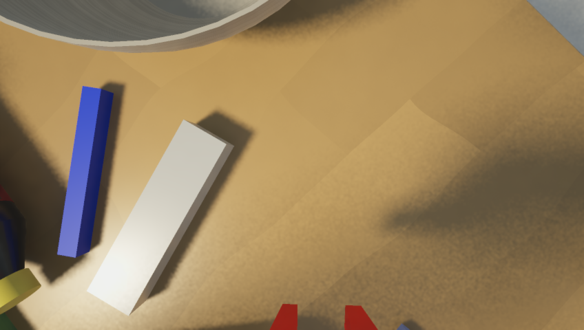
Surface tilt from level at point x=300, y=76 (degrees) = 0°
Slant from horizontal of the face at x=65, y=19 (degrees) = 67°
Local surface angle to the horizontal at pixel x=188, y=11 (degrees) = 0°
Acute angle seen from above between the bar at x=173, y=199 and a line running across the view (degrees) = 60°
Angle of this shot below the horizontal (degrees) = 88°
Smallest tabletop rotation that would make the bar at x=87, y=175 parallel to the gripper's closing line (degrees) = 82°
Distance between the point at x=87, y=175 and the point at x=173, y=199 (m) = 0.059m
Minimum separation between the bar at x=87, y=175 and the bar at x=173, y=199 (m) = 0.019m
